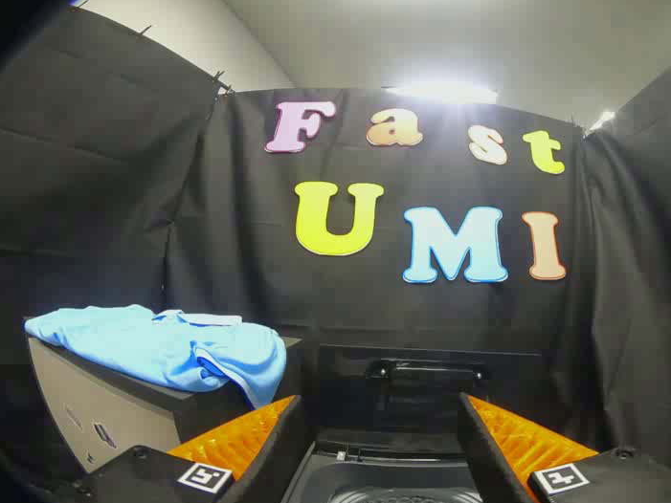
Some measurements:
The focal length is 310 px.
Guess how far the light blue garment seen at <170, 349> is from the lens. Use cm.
Approx. 28.2 centimetres.
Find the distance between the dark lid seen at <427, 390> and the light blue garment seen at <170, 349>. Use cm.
Approx. 36.1 centimetres.
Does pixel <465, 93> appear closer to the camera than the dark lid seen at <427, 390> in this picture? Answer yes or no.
No.
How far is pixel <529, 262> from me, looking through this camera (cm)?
Approx. 92.1 centimetres.
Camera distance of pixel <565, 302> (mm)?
Approx. 874 millimetres.
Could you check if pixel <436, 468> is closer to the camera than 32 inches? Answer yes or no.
Yes.
